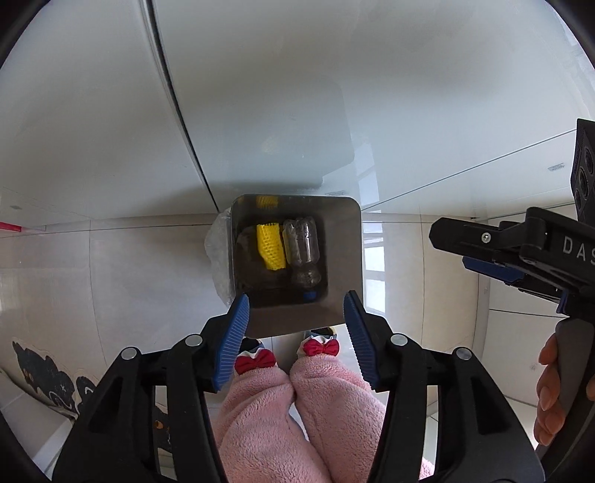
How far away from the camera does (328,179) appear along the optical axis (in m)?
0.339

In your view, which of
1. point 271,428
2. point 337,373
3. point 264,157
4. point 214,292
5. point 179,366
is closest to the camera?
point 179,366

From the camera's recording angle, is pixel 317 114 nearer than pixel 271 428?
Yes

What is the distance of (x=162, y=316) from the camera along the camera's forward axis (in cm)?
54.5

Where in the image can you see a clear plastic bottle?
[302,250]

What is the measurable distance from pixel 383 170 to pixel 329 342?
49.8 cm

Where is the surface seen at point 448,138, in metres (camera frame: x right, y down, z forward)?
(0.161, -0.109, 0.189)

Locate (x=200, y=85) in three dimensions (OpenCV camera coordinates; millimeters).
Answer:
(-64, -102, 116)

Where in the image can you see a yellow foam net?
[270,246]

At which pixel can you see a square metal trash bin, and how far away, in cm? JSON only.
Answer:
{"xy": [346, 256], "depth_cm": 37.3}

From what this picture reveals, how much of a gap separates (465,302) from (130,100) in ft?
4.039

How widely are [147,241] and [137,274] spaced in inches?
4.00

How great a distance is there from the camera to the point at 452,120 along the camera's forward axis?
0.510 ft

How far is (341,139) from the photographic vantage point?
8.41 inches

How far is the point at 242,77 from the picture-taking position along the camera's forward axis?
116mm

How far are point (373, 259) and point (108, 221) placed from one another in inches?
33.43

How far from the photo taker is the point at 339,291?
388 mm

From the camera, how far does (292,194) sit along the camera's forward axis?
41.2 centimetres

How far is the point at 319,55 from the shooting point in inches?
3.95

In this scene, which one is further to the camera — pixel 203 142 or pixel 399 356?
pixel 203 142
